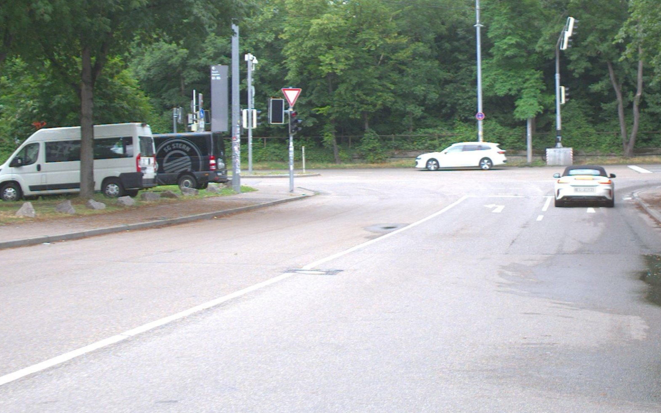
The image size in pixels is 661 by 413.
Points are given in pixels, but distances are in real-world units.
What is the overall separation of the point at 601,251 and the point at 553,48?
54722 mm

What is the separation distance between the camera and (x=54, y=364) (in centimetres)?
1086

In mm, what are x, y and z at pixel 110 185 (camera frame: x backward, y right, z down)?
(-46566, -7115, -687)

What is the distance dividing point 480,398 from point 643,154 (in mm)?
71833

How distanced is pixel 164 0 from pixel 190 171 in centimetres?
1645

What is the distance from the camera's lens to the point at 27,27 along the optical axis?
34.6 meters

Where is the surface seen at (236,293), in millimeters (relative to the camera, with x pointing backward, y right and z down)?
(-17330, -1128, 1035)

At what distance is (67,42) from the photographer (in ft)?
123

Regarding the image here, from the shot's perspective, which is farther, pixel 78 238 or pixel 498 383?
pixel 78 238

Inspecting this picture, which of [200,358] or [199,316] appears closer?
[200,358]

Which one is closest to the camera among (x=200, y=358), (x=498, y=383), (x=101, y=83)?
(x=498, y=383)

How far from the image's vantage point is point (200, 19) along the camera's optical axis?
130 ft

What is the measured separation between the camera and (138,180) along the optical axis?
46504mm

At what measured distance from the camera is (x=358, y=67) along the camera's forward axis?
78.4 m

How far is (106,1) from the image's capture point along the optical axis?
124 feet

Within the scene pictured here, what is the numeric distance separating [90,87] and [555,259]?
22420 millimetres

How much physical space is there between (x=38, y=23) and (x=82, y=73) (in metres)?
9.27

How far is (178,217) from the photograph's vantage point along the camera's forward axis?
1483 inches

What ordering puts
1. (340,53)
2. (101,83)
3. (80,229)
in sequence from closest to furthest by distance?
1. (80,229)
2. (101,83)
3. (340,53)

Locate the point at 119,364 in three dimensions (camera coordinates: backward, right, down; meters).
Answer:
(-11.15, -1.63, 1.22)

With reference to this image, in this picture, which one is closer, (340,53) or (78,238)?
(78,238)

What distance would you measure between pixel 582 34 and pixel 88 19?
40563 mm

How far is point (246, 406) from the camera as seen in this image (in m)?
9.28
